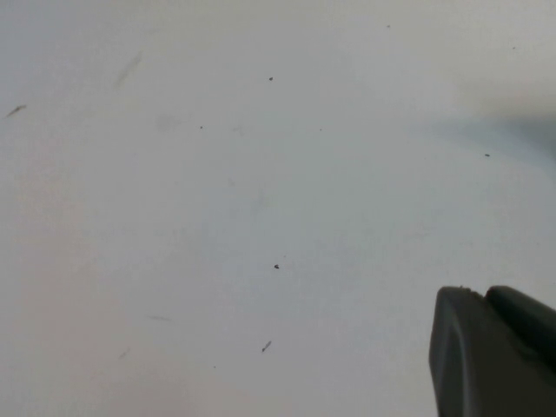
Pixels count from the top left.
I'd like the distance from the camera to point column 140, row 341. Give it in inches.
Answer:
8.6
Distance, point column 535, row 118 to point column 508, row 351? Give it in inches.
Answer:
9.5
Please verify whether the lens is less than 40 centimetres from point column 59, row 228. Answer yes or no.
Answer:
Yes.
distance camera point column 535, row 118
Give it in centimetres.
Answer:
28.1
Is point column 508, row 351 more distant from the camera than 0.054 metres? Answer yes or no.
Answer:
Yes.
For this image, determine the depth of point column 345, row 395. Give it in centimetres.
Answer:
19.8
